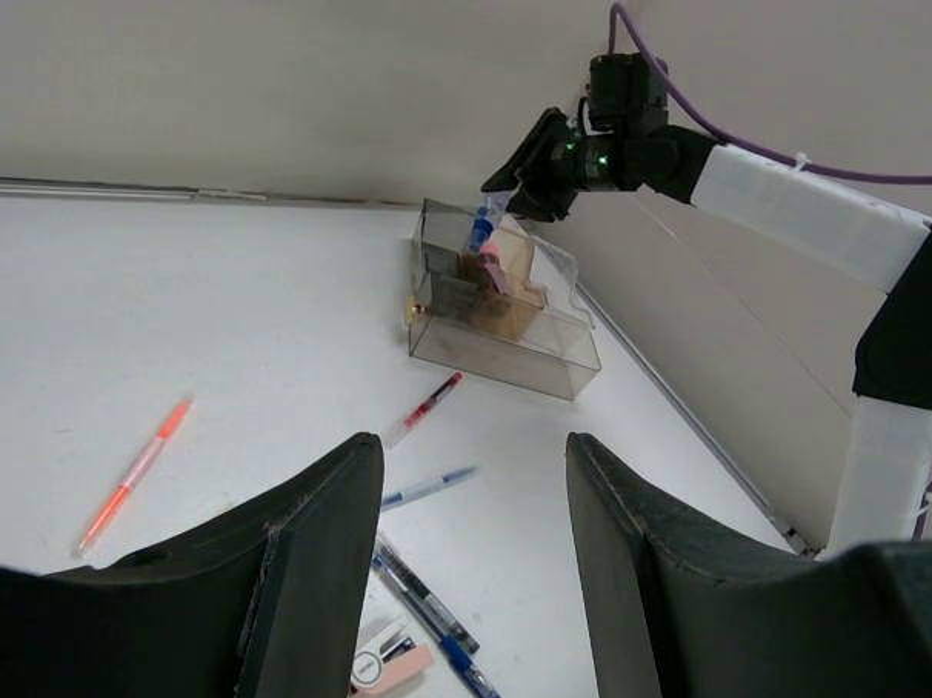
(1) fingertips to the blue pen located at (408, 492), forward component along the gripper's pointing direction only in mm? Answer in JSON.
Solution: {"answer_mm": 182}
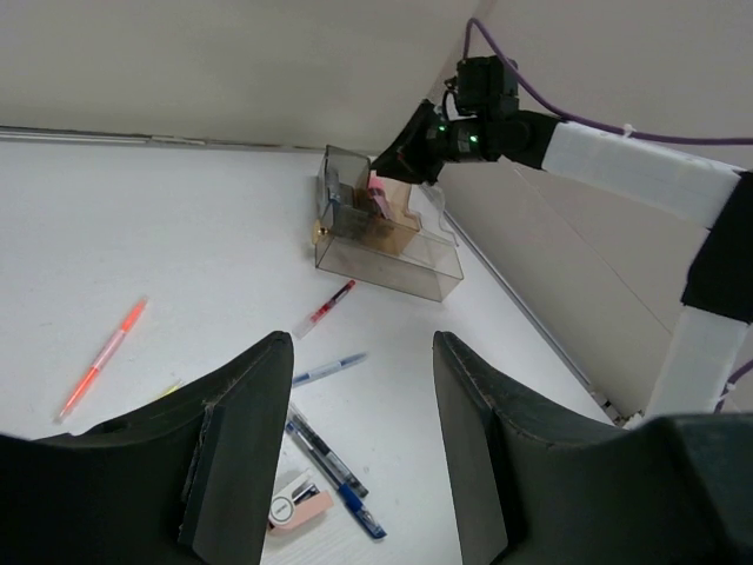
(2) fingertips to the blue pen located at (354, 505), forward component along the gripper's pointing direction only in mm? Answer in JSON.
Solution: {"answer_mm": 40}
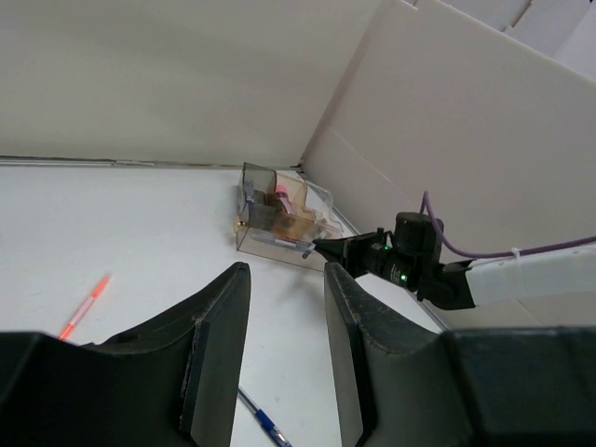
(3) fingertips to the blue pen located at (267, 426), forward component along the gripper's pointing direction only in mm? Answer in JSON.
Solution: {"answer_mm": 15}
